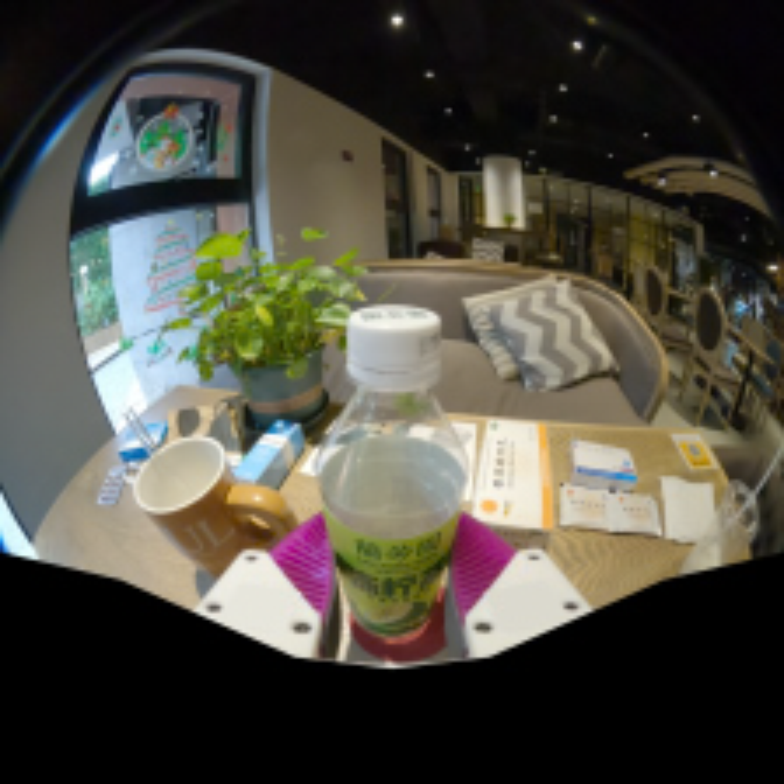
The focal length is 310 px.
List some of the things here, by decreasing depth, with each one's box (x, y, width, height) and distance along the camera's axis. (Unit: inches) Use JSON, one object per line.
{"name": "white cylindrical lamp", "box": [483, 154, 45, 77], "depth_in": 143.7}
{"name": "gray chevron pillow", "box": [472, 238, 32, 24], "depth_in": 130.9}
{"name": "gray sofa", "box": [326, 259, 342, 168], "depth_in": 39.6}
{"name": "gray chevron pillow", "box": [490, 280, 130, 112], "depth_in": 37.0}
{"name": "blue and white box", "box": [234, 420, 70, 70], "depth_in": 13.9}
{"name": "potted green plant", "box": [161, 231, 207, 196], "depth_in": 13.0}
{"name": "blue and white box", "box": [570, 441, 67, 49], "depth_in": 12.0}
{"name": "white orange box", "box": [472, 420, 81, 130], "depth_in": 10.3}
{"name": "orange mug", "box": [133, 438, 165, 140], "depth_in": 8.8}

